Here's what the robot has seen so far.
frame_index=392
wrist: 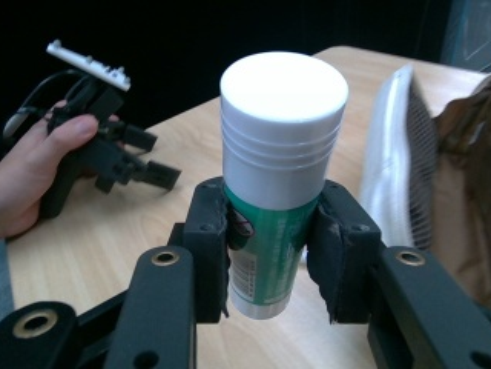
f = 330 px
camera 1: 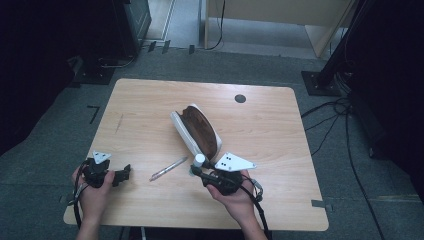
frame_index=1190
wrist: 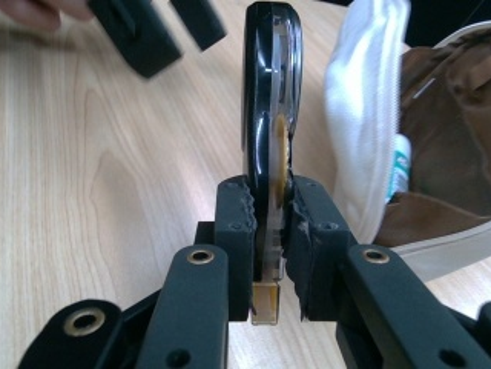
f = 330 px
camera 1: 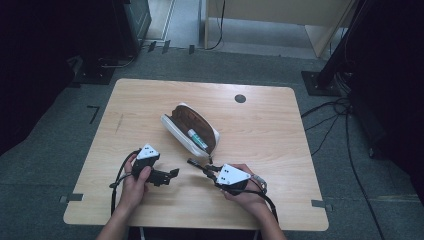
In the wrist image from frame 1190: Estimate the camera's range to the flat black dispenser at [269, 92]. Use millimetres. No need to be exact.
The camera sees the flat black dispenser at [269, 92] at a depth of 89 millimetres.
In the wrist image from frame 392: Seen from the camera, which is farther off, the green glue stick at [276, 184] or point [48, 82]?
Of the pair the green glue stick at [276, 184] and point [48, 82], the one farther out is point [48, 82].
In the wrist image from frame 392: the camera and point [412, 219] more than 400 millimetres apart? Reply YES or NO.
NO
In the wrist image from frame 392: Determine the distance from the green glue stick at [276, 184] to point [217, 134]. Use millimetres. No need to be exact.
Straight-line distance, the green glue stick at [276, 184] to point [217, 134]: 370 millimetres.
